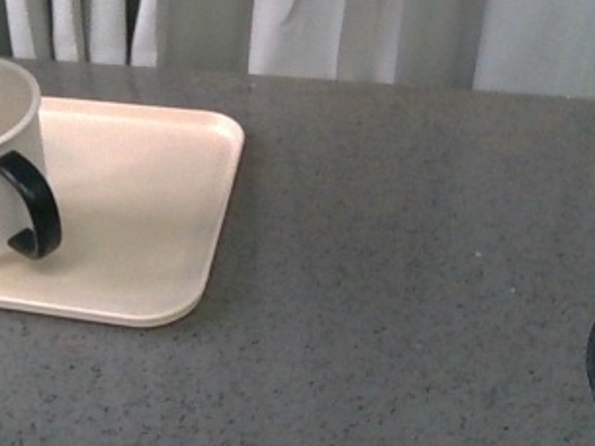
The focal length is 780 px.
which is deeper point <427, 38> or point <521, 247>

point <427, 38>

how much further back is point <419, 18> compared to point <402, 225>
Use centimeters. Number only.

12.2

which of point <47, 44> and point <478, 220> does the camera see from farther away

point <47, 44>

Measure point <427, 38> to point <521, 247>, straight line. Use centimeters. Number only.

22.9

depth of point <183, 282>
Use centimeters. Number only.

46.3

